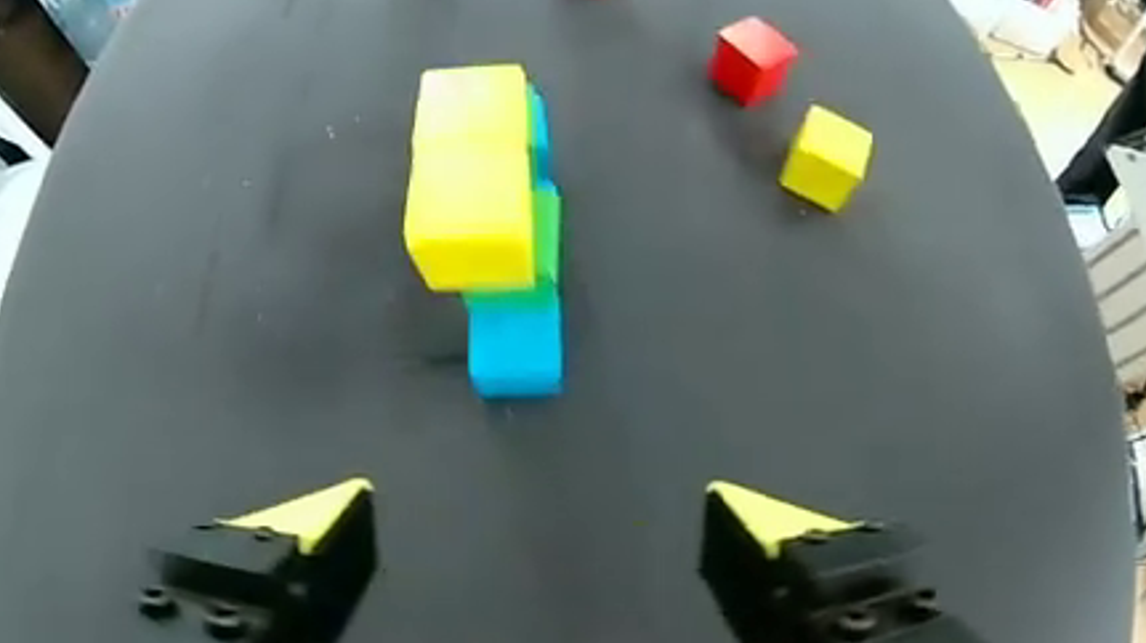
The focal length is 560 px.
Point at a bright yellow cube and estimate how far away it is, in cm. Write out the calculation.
Location: (466, 104)
Edge pixels: (418, 108), (527, 108)
Size in pixels = 527 - 418 = 109 px
Real size ~ 3.2 cm
Depth = focal length * real size / size in pixels = 560 * 3.2 / 109 = 16.4 cm
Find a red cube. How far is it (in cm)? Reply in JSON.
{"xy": [756, 57], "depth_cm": 24.1}
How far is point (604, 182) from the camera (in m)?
0.249
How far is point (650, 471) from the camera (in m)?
0.197
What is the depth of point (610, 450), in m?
0.201
